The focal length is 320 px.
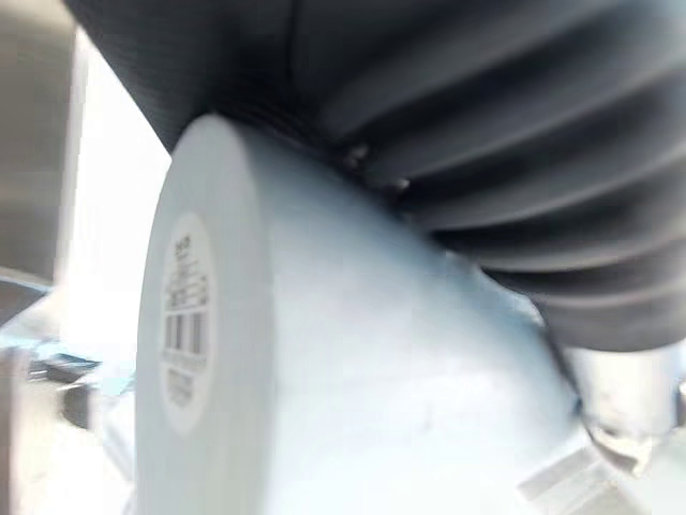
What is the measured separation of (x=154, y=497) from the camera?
0.247ft

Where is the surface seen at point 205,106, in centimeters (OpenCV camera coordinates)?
(-3.1, -3.4, 6.9)

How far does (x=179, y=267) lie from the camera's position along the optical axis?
0.249 ft

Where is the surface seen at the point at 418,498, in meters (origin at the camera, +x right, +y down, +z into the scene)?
(0.013, 0.043, 0.060)

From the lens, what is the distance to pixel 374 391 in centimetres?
5.6

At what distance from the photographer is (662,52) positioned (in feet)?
0.139

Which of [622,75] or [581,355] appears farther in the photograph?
[581,355]

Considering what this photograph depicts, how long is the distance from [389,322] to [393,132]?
36 mm

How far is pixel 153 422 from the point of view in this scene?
81mm

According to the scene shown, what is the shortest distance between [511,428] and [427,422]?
26mm

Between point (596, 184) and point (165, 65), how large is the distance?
0.263 feet

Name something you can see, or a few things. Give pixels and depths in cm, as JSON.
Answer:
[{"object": "cup", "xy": [354, 366], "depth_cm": 5.5}]

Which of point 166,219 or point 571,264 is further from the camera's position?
point 166,219

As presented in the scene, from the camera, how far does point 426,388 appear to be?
0.062 metres

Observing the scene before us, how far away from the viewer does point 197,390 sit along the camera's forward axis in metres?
0.064

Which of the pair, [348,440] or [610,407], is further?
[610,407]

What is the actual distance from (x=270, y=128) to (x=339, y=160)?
1.5 cm

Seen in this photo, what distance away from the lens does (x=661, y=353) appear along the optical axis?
6.7 cm
